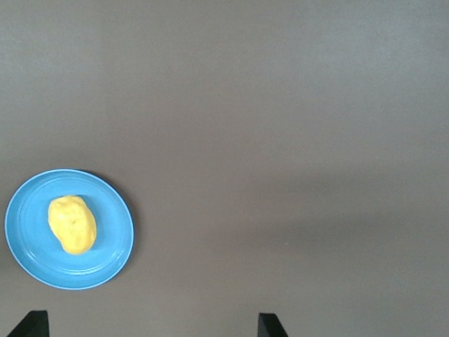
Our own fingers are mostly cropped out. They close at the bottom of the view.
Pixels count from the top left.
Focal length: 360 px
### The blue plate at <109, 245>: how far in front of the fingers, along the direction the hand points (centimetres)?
39.7

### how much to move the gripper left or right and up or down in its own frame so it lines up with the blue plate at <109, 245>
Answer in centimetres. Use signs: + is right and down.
[-9.8, 7.3]

